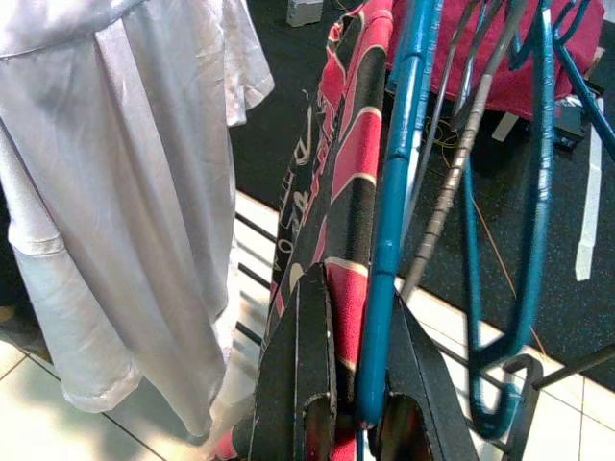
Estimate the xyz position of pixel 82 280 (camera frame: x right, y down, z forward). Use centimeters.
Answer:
(-19.2, 4.7, 32.4)

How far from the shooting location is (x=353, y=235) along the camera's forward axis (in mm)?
84

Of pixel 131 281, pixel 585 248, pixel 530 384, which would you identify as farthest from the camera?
pixel 585 248

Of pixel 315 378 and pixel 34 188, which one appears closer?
pixel 315 378

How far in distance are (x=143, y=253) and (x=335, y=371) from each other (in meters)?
0.348

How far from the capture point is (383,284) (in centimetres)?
7.0

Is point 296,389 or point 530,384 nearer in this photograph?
point 296,389

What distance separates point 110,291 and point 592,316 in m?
1.126

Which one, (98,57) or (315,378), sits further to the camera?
(98,57)

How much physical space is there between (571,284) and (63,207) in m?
1.180

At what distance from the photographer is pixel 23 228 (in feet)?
0.873

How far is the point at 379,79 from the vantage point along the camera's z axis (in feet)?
0.348

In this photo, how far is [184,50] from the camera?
0.367m

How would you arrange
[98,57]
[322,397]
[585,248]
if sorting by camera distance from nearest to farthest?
[322,397]
[98,57]
[585,248]

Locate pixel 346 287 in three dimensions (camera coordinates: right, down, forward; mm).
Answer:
(8, 13, 80)

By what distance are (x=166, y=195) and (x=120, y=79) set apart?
0.118m

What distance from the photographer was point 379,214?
7.3 cm

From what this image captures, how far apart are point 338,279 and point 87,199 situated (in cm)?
27.2

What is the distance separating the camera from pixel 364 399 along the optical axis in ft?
0.217

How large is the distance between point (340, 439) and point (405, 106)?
6.6 cm

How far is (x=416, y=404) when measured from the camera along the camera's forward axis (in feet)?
0.209

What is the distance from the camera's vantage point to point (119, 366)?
411 mm

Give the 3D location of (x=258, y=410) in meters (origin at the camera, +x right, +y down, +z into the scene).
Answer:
(-0.008, 0.031, 0.064)
